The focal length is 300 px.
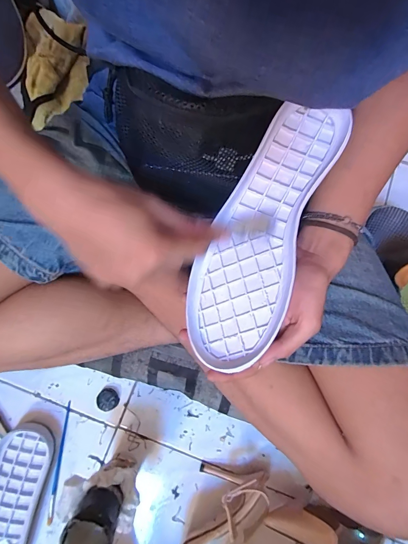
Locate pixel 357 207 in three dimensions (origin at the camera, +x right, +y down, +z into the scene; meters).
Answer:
(0.156, -0.065, 0.299)

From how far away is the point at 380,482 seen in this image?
252mm

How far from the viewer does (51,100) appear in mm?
460

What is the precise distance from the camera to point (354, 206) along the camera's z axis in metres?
0.298

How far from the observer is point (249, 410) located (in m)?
0.318

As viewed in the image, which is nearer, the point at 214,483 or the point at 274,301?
the point at 274,301

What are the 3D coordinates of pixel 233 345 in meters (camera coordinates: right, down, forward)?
(0.029, 0.072, 0.288)

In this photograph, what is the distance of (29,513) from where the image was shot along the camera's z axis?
16.01 inches

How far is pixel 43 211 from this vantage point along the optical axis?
0.240 metres

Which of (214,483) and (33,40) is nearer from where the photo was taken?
(214,483)

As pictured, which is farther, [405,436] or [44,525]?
[44,525]

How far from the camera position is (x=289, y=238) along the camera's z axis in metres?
0.285

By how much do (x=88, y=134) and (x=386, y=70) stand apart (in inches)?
11.99

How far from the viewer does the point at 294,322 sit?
0.272 m

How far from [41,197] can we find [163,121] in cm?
12.4

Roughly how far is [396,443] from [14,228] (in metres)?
0.434

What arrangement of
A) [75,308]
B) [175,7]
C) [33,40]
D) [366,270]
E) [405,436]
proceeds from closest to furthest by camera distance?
[175,7], [405,436], [366,270], [75,308], [33,40]

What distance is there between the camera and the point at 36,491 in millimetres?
413

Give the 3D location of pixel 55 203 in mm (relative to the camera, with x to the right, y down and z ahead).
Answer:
(-114, -53, 227)

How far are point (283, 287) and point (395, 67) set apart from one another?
0.189 metres

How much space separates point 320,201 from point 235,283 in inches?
4.87

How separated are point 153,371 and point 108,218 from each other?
10.96 inches

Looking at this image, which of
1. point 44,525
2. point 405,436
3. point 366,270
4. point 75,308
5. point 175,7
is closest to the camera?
point 175,7
